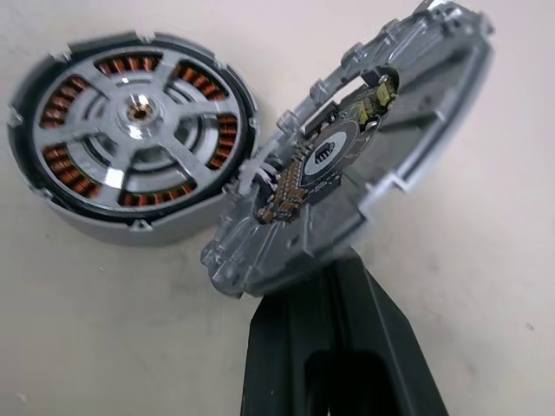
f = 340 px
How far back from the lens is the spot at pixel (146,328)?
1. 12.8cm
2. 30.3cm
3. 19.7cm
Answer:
1. 12.8cm
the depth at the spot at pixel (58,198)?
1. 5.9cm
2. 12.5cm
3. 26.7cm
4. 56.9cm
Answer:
2. 12.5cm
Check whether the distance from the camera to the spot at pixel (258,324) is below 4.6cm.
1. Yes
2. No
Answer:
2. No
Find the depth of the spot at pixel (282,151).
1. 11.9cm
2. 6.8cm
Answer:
1. 11.9cm
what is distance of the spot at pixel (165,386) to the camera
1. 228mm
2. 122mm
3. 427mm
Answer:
2. 122mm
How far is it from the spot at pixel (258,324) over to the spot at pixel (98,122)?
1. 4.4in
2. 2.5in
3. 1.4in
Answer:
1. 4.4in
